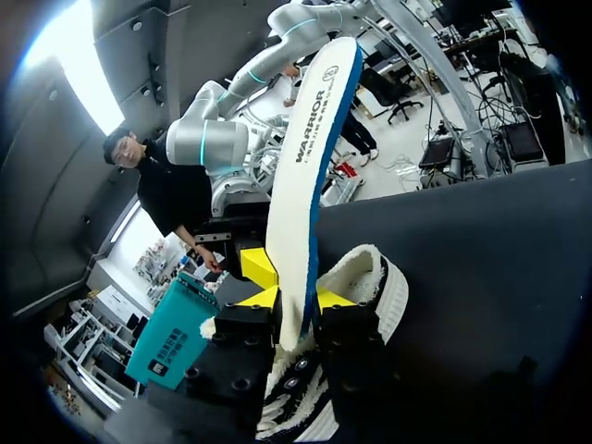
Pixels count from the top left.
Q: What's the depth to the surface at (425, 243), in mm?
A: 176
Q: Tell me the distance from the camera to the surface at (392, 81). Give it in mm.
A: 2657
Q: Judging from the image, how far is the insole seen at (310, 157) from the surface at (354, 167), in mm?
A: 2561
Q: Please tell me the depth of the insole seen at (310, 157) as seen from the camera. Give it in mm.
A: 101
